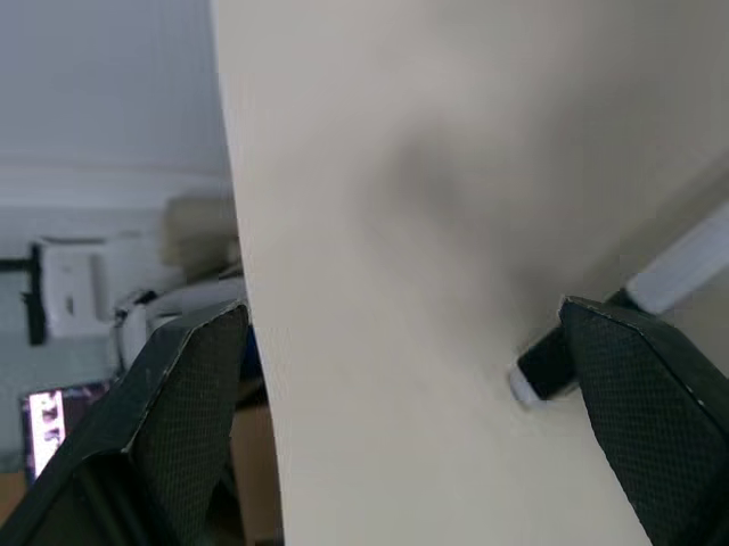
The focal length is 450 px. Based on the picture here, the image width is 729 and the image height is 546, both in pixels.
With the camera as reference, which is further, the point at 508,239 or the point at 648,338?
the point at 508,239

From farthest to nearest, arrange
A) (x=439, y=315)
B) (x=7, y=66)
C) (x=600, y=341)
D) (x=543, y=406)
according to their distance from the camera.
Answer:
(x=7, y=66) > (x=439, y=315) > (x=543, y=406) > (x=600, y=341)

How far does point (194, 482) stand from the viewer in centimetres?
6.8

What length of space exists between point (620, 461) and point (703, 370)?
22 millimetres

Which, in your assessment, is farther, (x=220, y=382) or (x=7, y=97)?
(x=7, y=97)

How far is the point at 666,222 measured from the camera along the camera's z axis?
0.314ft

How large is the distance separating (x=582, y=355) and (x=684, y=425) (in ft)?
0.10

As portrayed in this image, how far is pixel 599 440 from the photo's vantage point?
0.275ft

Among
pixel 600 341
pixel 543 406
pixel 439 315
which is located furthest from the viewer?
pixel 439 315

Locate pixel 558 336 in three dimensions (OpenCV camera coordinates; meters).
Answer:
(0.047, 0.015, 0.109)

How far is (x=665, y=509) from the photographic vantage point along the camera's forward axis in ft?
0.22

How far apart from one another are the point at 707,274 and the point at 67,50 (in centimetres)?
101.6

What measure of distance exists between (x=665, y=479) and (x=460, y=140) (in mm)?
106

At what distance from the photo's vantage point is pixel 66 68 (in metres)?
0.82

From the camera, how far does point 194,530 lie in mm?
67

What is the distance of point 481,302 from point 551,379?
0.03 meters

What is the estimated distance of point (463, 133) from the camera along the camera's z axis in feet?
0.46

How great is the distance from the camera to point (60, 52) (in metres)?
0.80

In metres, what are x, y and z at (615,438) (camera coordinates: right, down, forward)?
(0.044, 0.029, 0.079)

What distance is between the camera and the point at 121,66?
2.716 feet

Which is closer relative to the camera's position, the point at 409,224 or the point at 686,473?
the point at 686,473

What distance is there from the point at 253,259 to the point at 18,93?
2.836 ft

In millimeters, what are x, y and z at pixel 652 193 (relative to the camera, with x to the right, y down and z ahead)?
(63, -18, 98)
